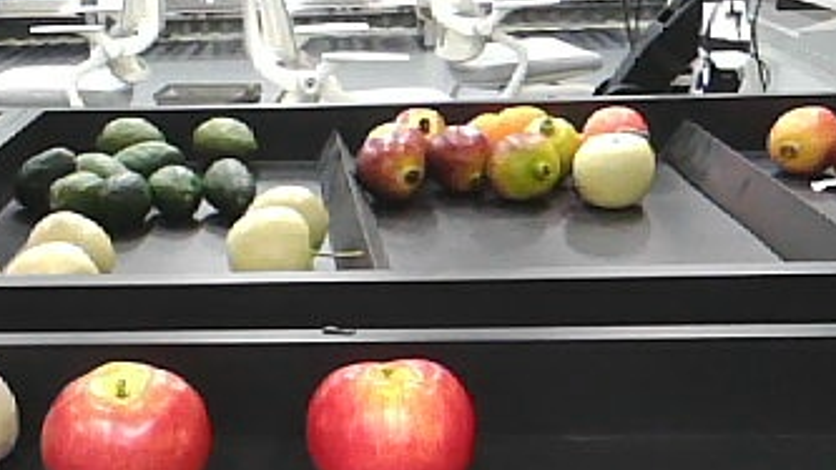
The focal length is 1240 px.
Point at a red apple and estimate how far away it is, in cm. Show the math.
Position in the image: (124, 441)
Opposite edges: (41, 443), (212, 443)
Span in pixels = 212 - 41 = 171 px
True span ~ 9.8 cm
Depth = focal length * true span / span in pixels = 1240 * 9.8 / 171 = 71.1 cm
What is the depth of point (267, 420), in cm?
83.5
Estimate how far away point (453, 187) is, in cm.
141.4
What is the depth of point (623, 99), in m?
1.557
